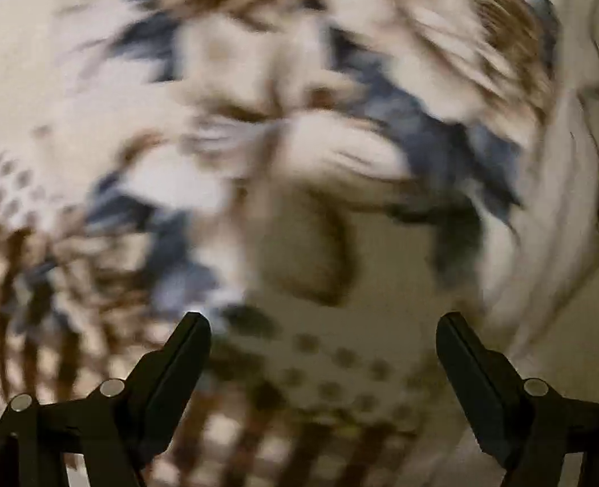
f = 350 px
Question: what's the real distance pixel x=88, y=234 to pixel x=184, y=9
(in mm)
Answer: My estimate is 175mm.

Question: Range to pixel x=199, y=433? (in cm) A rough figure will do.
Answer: I'd estimate 19cm.

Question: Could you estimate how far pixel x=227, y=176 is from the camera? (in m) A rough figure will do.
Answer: It's roughly 0.20m from the lens.

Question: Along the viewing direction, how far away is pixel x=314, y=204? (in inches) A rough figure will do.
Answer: 8in from the camera.

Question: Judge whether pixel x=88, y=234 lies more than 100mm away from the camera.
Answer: yes

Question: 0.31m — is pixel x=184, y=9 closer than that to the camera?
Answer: yes

